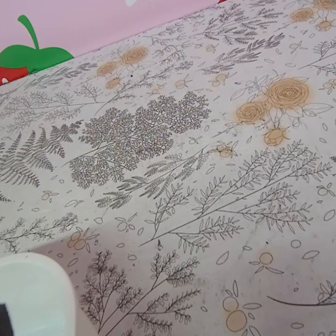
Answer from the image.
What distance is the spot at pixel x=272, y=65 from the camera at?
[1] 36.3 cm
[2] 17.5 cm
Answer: 1
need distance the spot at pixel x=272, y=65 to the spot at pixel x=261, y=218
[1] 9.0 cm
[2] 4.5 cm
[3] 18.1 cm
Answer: 3
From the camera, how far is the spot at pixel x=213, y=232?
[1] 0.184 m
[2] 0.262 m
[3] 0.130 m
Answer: 2
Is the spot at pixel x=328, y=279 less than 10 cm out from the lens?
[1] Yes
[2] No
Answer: 2
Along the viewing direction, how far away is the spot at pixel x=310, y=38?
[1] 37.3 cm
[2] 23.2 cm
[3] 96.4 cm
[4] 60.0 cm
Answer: 1
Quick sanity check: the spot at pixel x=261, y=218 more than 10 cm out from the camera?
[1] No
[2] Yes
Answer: 2
